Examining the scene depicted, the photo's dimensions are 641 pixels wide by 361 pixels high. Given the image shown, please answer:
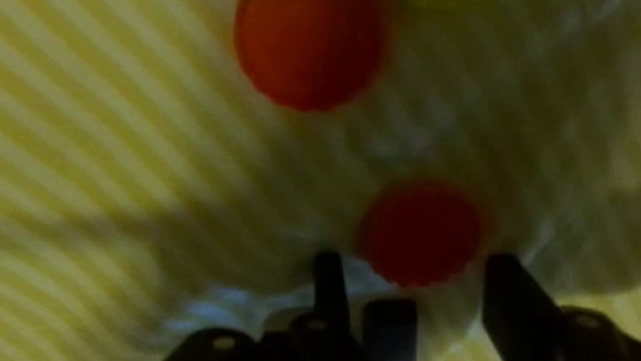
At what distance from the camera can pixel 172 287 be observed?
0.533 ft

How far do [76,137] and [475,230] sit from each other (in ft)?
0.325

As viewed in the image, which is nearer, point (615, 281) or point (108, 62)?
point (108, 62)

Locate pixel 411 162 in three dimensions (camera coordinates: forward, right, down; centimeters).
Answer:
(15.0, 2.2, -0.4)

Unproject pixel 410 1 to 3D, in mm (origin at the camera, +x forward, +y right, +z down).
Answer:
(129, 18, -36)

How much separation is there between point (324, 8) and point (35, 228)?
0.088 metres

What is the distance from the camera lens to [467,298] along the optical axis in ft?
0.566

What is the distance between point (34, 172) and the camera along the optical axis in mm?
143

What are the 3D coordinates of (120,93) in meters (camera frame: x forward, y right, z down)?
(0.136, -0.044, -0.019)

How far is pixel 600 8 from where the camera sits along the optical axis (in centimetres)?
13.3

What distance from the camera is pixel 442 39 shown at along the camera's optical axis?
13.5 cm

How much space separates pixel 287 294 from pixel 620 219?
0.089 m

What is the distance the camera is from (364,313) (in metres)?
0.173

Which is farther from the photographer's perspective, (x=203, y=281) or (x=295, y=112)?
(x=203, y=281)

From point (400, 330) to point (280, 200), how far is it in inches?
2.09

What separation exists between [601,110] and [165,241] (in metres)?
0.109

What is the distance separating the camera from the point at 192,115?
140 mm

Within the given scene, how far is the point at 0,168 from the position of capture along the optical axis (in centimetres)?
14.2

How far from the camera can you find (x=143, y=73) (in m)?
0.134

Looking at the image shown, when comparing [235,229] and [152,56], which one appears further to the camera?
[235,229]

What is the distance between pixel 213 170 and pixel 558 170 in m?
0.084
